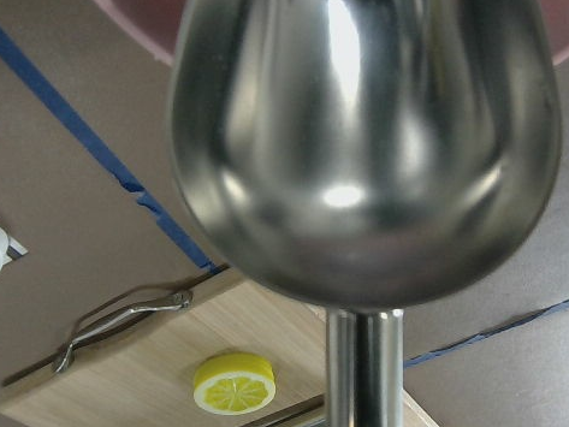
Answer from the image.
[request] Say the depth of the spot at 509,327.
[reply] 45.3cm
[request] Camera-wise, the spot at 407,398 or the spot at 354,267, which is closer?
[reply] The spot at 354,267
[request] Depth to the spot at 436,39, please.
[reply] 7.8cm
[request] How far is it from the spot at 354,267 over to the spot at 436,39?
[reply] 3.7cm
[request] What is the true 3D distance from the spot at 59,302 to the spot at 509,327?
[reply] 34.5cm
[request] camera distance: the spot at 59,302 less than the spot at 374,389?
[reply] No
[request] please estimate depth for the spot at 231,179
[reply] 8.9cm
